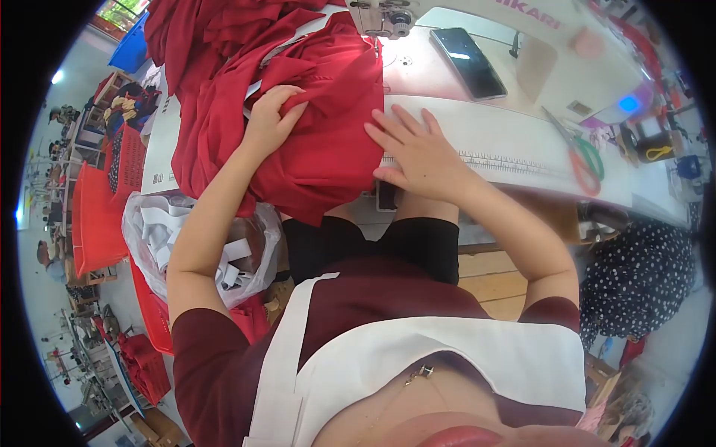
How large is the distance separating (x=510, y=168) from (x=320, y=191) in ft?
0.965

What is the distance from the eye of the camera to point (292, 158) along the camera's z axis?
0.299m

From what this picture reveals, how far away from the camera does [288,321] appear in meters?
0.189

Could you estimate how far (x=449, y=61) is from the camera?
0.277m

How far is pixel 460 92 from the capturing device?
0.284 meters

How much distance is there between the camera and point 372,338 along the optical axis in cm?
16.4

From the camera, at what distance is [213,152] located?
277mm

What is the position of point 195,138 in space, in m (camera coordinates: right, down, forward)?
(-0.301, -0.165, 0.287)

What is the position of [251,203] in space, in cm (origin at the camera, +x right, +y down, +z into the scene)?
(-19.4, -5.0, 34.0)

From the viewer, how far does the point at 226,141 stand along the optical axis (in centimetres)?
27.0

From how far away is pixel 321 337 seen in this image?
0.174 meters

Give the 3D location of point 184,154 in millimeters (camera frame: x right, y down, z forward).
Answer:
(-328, -140, 289)

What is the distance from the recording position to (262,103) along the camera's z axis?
0.814ft
